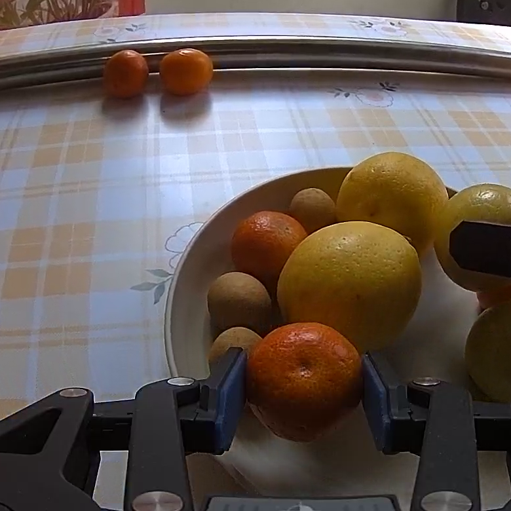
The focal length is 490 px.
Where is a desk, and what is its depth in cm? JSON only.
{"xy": [16, 227], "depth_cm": 24.5}
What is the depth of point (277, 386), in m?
0.127
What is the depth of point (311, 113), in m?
0.357
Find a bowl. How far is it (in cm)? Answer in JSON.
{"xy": [179, 298], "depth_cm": 20.0}
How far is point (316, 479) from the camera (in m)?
0.171
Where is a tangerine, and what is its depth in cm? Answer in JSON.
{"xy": [303, 378], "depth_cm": 12.7}
